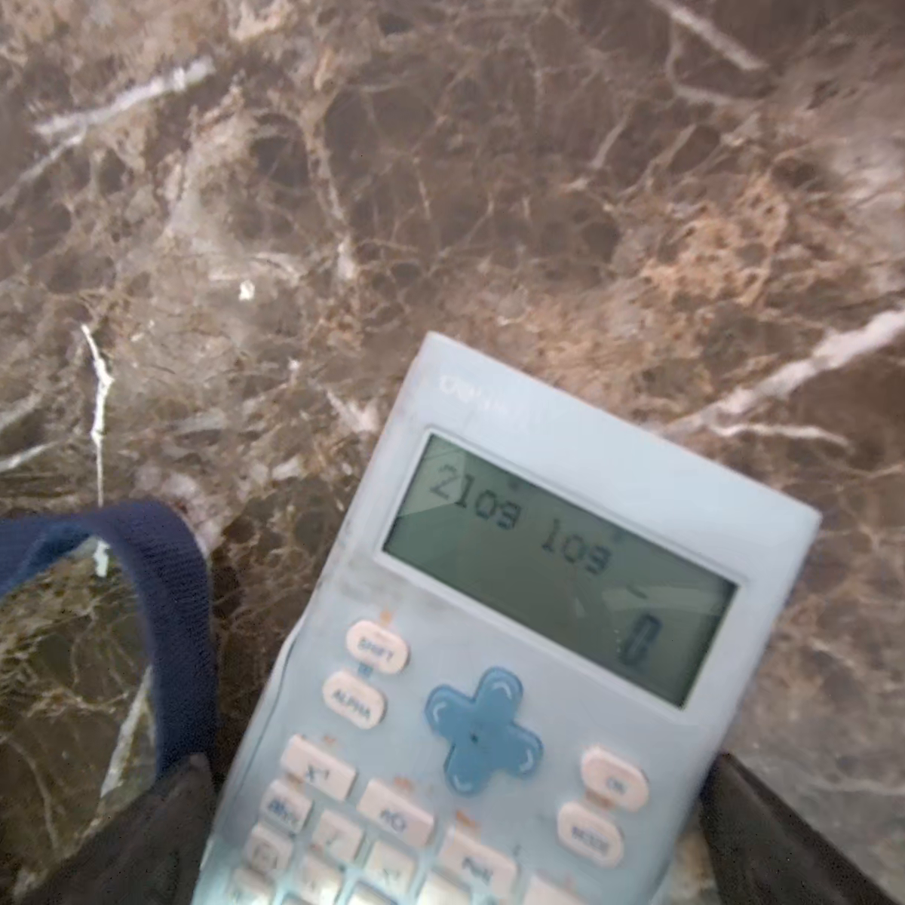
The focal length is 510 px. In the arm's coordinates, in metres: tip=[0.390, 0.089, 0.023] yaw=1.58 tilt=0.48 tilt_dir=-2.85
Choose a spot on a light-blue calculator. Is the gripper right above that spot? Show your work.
Light-blue calculator: pixel (519, 658)
Where the gripper would land: (446, 743)
Gap right in the image ≈ 0.013 m
Gap up in the image ≈ 0.017 m
Image right, in the arm's axes = (cos(yaw), sin(yaw)) = (cos(1.58), sin(1.58)) = (-0.009, 1.000)
Image up, in the arm's axes = (-sin(yaw), cos(yaw)) = (-1.000, -0.009)
Move = gap right * image right + gap up * image up = 0.013 * (-0.009, 1.000) + 0.017 * (-1.000, -0.009) = (-0.017, 0.013) m
Target = tip + move = (0.390, 0.089) + (-0.017, 0.013) = (0.373, 0.102) m
Length of the move = sqrt((-0.017)^2 + 0.013^2) = 0.021 m
Lined up (within 0.02 m)? 0.021 >= 0.02, so no
